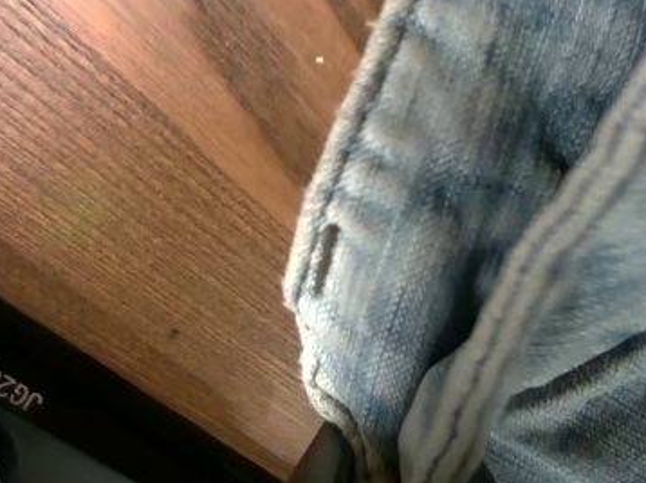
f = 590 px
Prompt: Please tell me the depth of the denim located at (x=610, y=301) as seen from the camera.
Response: 13.6 centimeters

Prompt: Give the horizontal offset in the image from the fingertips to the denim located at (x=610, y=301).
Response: right 5.0 centimeters

